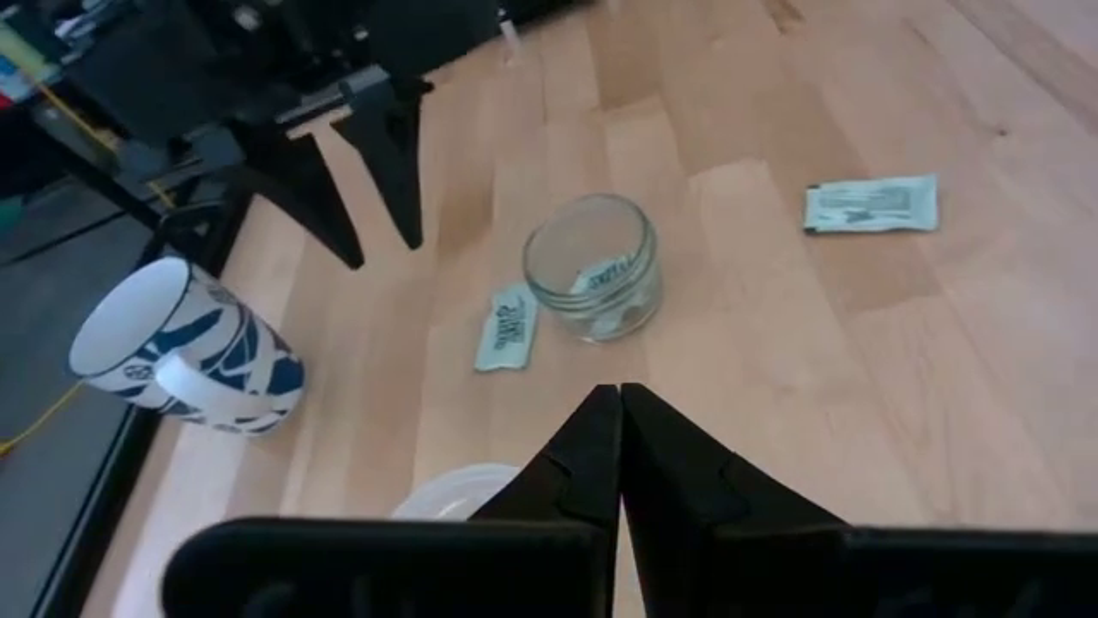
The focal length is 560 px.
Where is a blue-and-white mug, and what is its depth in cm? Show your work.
Pixel: (177, 349)
Edge pixels: (165, 412), (225, 291)
Size in the image = √((225 - 165)² + (412 - 291)²) = 135 px
Physical size ≈ 7.8 cm
Depth = focal length · physical size / size in the image = 560 · 7.8 / 135 = 32.4 cm
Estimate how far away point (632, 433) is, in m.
0.087
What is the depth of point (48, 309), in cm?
284.5
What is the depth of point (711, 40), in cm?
43.5
